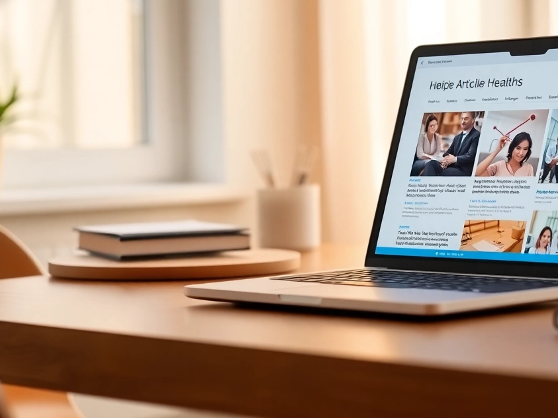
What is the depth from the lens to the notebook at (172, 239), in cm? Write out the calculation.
Edge pixels: (78, 244), (248, 233)
True size parallel to the image plane ≈ 23.1 cm
Apparent size = √((248 − 78)² + (244 − 233)²) = 170 px
Focal length ≈ 1050 px
Distance = focal length × true size ÷ apparent size = 1050 × 23.1 ÷ 170 = 142.7 cm
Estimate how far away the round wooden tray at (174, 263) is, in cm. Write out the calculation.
Edge pixels: (47, 267), (301, 263)
True size parallel to the image plane ≈ 31.7 cm
Apparent size = √((301 − 47)² + (267 − 263)²) = 254 px
Distance = focal length × true size ÷ apparent size = 1050 × 31.7 ÷ 254 = 131.0 cm
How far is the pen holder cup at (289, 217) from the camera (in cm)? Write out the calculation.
Edge pixels: (300, 185), (300, 251)
True size parallel to the image plane ≈ 10.8 cm
Apparent size = 251 − 185 = 66 px
Distance = focal length × true size ÷ apparent size = 1050 × 10.8 ÷ 66 = 171.8 cm
